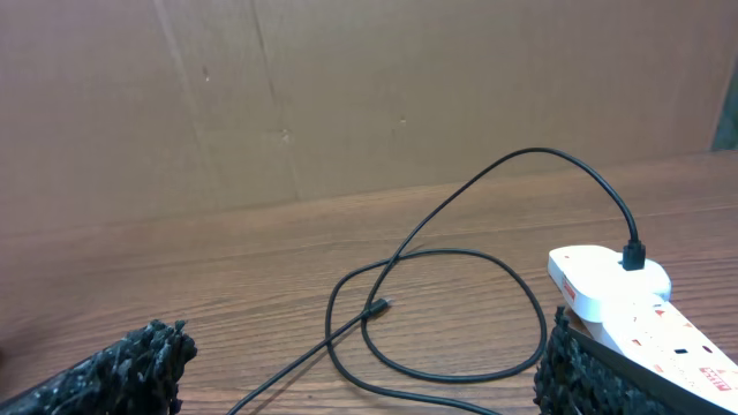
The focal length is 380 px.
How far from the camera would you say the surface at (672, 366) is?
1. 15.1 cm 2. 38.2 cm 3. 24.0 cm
3.
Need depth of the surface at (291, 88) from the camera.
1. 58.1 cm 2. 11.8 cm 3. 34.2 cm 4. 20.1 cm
1.
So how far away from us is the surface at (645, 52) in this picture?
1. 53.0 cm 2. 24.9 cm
1.
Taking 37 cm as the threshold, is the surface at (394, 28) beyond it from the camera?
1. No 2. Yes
2.
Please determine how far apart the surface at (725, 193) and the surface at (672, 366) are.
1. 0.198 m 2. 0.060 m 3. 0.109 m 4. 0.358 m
4.
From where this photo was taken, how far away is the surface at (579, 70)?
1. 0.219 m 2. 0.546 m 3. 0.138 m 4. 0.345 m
2.
